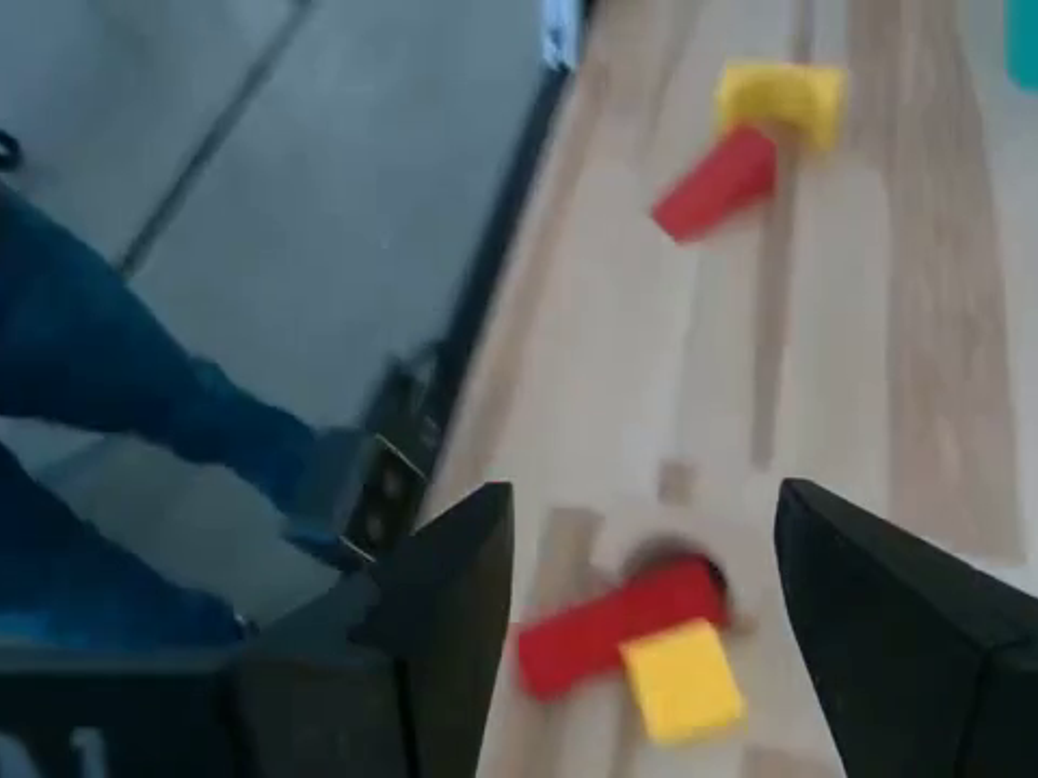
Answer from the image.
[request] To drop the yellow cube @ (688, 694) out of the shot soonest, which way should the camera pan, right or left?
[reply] left
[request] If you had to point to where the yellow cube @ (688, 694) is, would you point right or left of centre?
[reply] right
